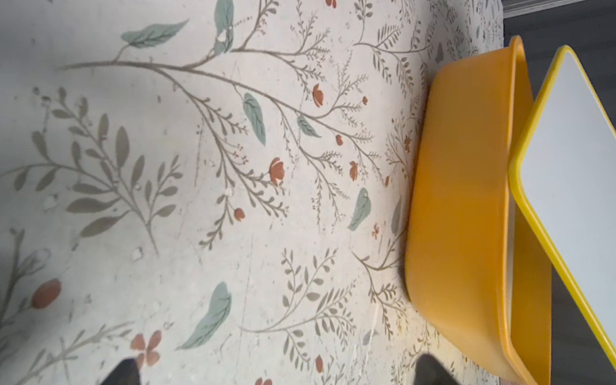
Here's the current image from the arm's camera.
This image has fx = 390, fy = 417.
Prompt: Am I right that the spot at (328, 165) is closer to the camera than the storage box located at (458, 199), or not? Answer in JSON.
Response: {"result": true}

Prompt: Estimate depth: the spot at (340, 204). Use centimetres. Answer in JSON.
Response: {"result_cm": 23.2}

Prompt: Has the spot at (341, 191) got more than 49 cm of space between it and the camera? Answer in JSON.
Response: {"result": false}

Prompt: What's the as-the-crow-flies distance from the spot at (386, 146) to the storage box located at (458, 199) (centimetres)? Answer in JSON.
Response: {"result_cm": 6.0}

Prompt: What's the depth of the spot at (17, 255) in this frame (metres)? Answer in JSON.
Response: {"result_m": 0.094}

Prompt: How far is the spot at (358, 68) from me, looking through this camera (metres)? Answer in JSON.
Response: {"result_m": 0.249}

